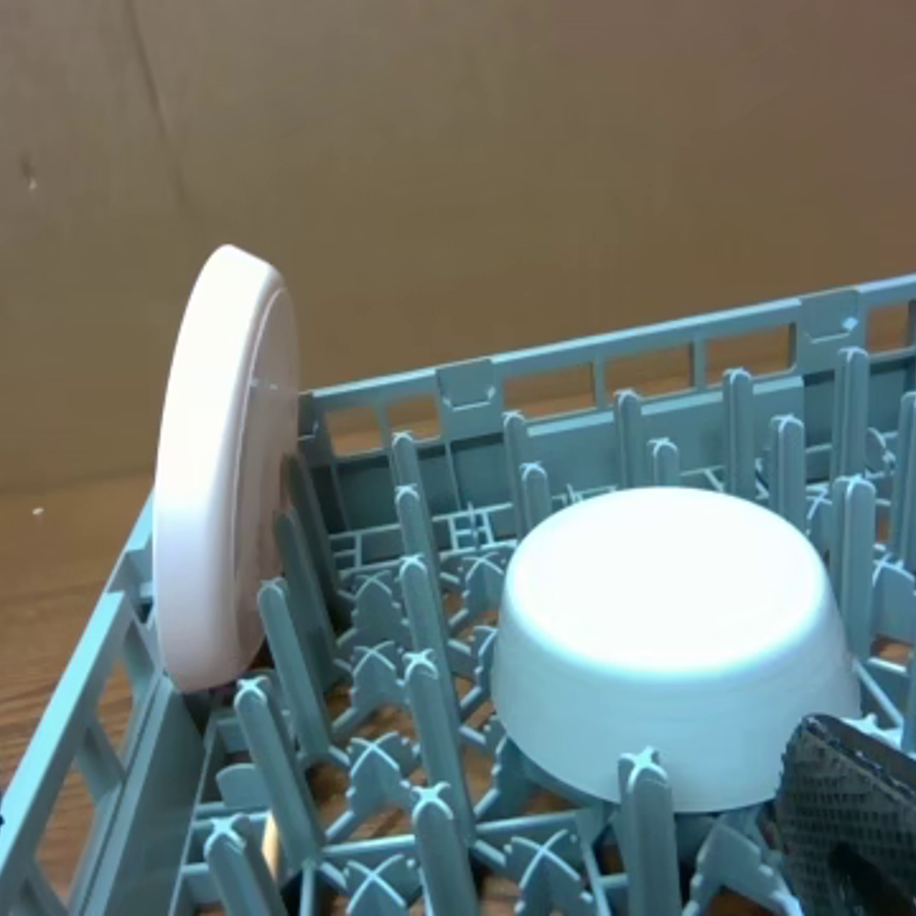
the grey dish rack at (x=909, y=449) left-right relation to gripper = Right
approach-axis distance from the jaw tips to the grey dish rack at (x=909, y=449) = 253 millimetres
